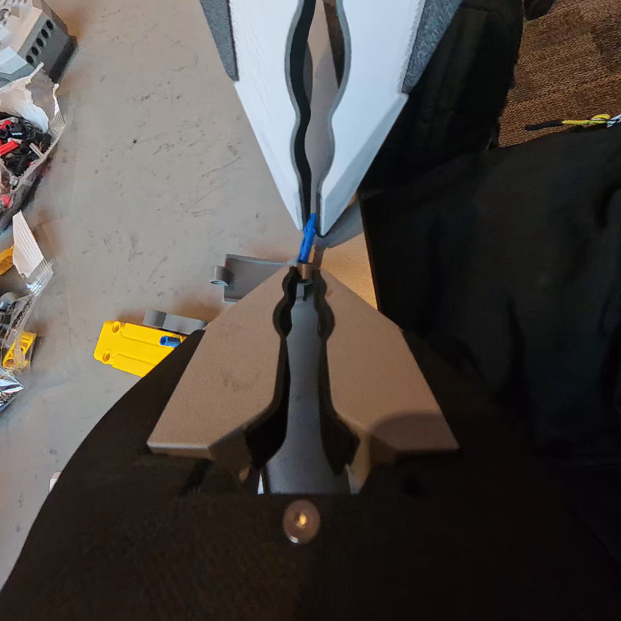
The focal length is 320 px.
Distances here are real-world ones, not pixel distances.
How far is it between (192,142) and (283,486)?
205mm

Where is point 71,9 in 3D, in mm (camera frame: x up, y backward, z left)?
(275, -274, 218)

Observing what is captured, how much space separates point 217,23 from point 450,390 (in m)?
0.136

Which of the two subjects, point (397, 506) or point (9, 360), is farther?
point (9, 360)

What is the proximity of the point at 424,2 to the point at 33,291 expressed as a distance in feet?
0.828

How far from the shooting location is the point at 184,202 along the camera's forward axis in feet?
0.624

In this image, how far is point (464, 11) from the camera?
0.447 m

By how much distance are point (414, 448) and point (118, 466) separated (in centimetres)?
5.8

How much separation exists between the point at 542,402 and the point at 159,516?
0.241 m

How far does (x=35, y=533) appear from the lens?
53 mm

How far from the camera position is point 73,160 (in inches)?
8.99

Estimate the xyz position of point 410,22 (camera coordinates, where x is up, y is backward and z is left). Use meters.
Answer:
(0.087, -0.092, -0.030)

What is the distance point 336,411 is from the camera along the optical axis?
2.84 inches

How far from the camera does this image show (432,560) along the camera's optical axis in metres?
0.047

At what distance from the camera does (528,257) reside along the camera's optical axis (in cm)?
21.6

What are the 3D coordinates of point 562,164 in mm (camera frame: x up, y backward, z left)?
(102, -219, -174)

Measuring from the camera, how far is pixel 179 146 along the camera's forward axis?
0.201 meters

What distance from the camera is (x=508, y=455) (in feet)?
0.211

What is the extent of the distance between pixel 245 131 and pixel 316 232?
0.302 ft
